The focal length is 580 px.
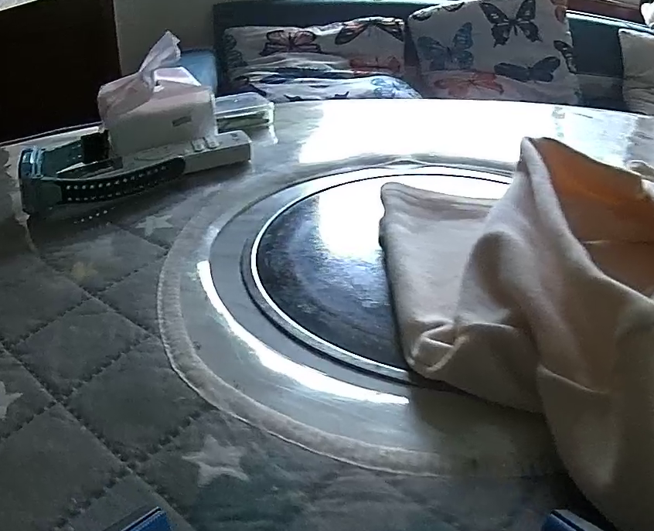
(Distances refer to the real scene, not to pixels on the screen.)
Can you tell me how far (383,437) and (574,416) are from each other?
6.5 centimetres

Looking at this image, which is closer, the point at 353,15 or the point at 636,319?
the point at 636,319

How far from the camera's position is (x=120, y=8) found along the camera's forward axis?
1890 millimetres

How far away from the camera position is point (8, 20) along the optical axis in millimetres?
2000

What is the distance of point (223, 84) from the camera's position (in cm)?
180.3

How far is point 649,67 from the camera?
6.398 ft

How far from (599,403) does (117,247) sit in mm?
266

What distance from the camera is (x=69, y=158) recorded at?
1.375 ft

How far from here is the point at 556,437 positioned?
0.17 m

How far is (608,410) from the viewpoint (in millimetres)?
155

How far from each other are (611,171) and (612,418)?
0.20m

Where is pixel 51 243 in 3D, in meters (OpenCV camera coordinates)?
(-0.173, -0.020, 0.332)

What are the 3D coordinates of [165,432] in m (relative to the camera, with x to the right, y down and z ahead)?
(-0.058, 0.058, 0.192)

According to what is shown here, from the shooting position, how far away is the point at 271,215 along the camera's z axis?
35.4cm

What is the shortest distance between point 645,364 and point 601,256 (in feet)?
0.55

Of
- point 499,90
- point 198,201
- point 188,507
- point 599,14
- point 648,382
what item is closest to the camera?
point 648,382

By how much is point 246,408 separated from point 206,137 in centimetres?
28.8

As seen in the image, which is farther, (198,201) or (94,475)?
(198,201)

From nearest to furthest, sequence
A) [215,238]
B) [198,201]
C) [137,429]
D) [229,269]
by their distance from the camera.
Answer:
1. [137,429]
2. [229,269]
3. [215,238]
4. [198,201]

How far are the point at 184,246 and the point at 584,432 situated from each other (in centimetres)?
23.3

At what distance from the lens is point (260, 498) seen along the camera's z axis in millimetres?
166

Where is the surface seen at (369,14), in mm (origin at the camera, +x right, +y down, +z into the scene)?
(140, -911, 1919)

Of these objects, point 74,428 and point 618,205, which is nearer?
point 74,428
